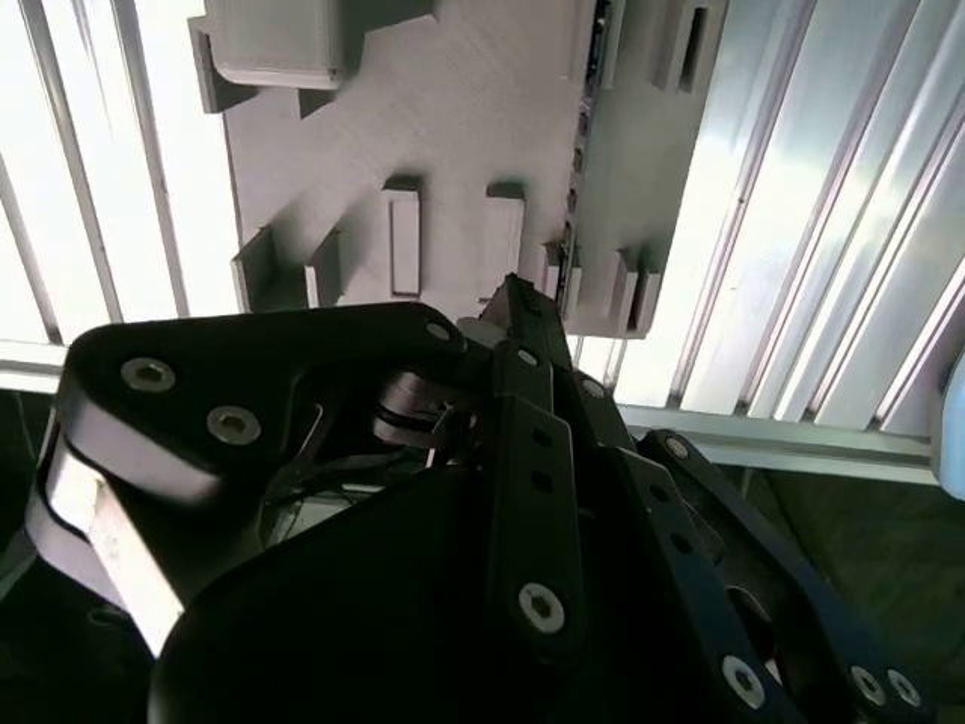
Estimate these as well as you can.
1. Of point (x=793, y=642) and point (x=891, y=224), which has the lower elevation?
point (x=891, y=224)
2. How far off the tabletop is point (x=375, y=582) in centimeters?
23.2
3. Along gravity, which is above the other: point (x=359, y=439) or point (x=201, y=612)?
point (x=201, y=612)
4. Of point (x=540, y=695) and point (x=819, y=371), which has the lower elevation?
point (x=819, y=371)
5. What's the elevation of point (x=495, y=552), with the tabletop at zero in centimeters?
22.8
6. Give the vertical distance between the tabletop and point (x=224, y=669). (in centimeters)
24.5
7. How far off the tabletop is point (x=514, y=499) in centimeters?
21.8
